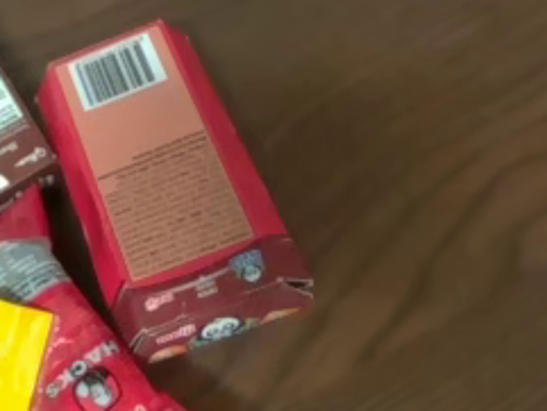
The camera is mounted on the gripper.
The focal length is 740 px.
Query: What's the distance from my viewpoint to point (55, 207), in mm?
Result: Roughly 353 millimetres.
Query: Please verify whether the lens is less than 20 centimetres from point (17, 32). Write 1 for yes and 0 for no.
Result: 0
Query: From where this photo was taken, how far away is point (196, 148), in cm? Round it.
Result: The camera is 32 centimetres from point (196, 148).
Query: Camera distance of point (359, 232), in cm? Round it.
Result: Close to 34 centimetres.
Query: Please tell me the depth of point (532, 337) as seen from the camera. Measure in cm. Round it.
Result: Maybe 32 centimetres.
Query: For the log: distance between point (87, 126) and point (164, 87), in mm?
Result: My estimate is 38 millimetres.
